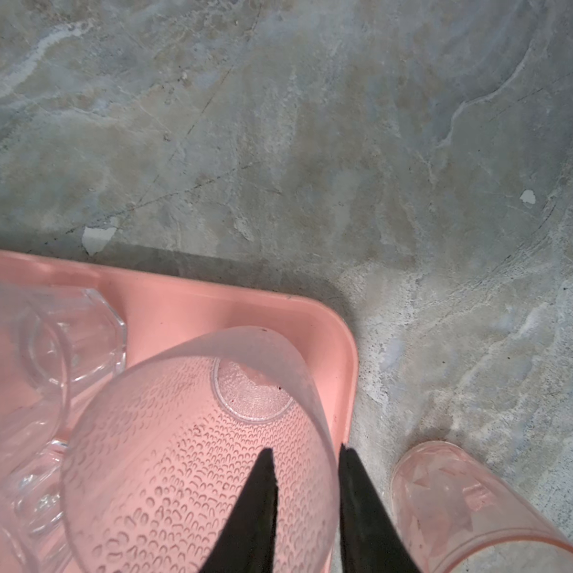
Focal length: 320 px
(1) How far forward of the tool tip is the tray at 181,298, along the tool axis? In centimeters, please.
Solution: About 10.0 centimeters
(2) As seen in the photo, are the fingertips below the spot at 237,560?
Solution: No
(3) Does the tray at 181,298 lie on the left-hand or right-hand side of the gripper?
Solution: Left
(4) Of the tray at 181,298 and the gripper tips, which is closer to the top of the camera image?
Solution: The tray at 181,298
